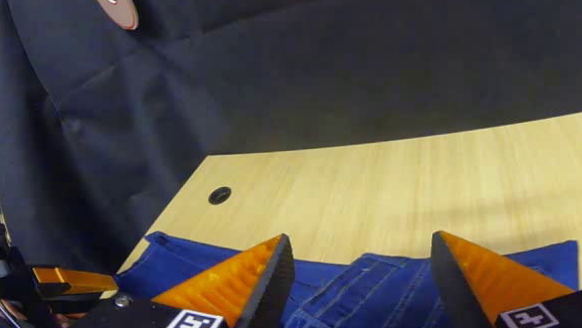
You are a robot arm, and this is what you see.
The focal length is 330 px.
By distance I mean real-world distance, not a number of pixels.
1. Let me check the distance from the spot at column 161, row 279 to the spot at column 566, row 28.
71.2 cm
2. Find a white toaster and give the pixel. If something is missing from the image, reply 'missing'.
missing
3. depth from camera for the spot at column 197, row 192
67.4 cm
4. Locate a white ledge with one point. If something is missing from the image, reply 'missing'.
missing
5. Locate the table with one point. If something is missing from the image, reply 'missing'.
column 512, row 184
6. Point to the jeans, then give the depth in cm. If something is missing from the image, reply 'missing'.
column 371, row 315, 29.2 cm
